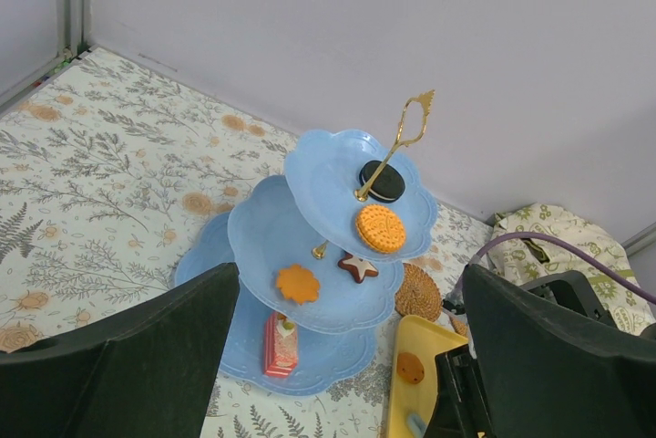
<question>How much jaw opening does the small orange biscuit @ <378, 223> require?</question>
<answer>It measures about 46 millimeters.</answer>
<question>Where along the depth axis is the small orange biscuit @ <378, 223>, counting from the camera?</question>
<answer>The depth is 343 millimeters.</answer>
